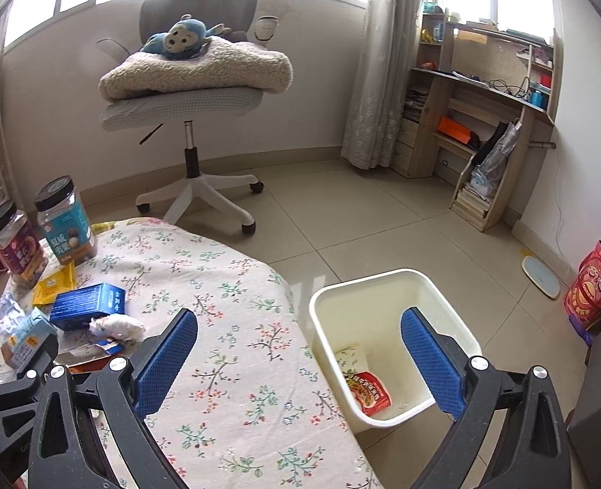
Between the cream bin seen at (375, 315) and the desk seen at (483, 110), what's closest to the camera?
the cream bin
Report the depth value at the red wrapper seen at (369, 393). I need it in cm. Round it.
43 cm
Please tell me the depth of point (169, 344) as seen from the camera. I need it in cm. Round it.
8 cm
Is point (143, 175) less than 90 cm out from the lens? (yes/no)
no
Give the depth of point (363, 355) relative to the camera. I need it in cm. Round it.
47 cm
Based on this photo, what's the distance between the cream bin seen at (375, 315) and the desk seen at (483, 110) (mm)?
1443 mm
